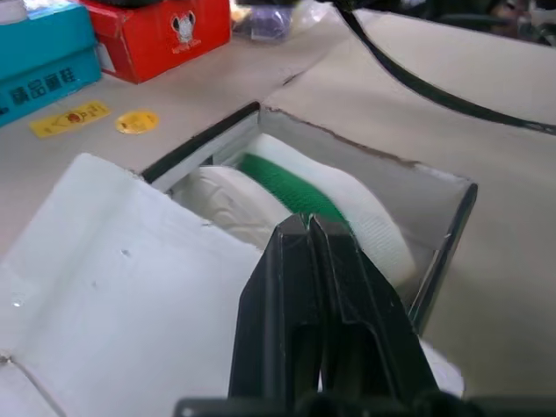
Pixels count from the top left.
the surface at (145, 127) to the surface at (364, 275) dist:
0.344 m.
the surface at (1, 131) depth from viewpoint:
0.348 m.
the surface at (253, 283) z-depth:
0.070 m.
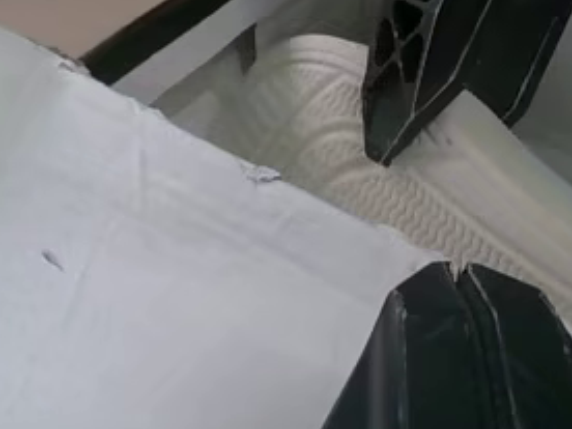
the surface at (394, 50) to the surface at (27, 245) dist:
0.086 m.
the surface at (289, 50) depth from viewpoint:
0.209 m.
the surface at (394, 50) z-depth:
0.181 m.
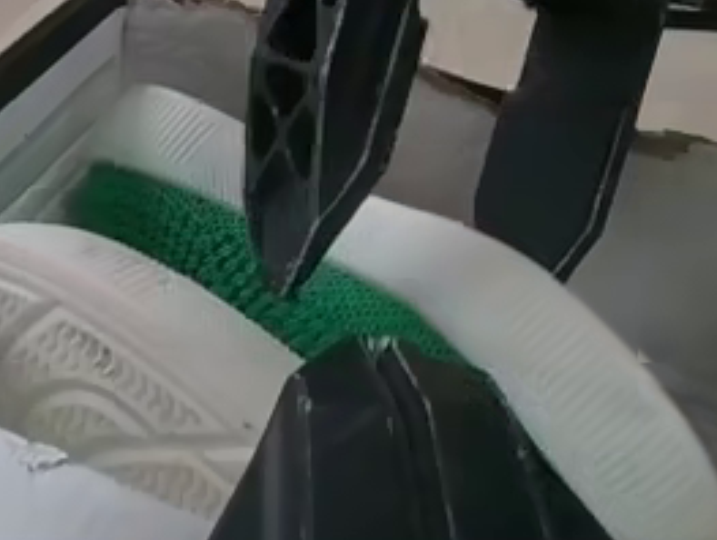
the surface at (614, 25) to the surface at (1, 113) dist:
0.112 m.
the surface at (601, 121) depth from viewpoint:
0.197 m.
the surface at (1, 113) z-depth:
0.195 m.
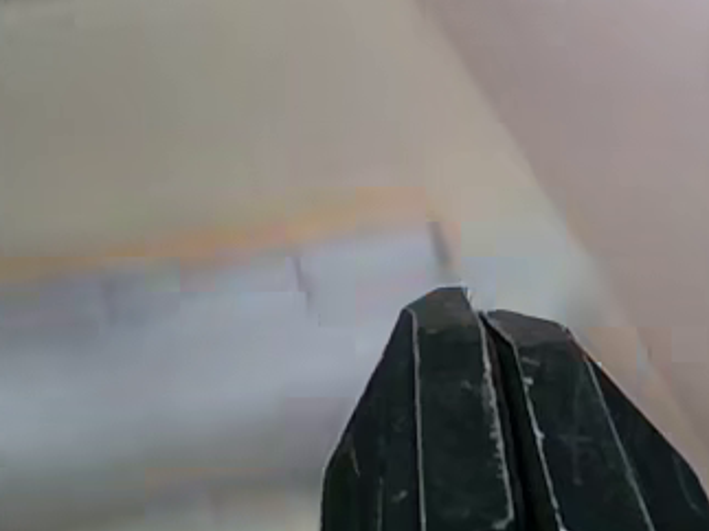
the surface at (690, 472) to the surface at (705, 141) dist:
0.369 m.
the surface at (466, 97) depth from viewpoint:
0.447 m.
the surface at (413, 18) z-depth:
0.519 m.
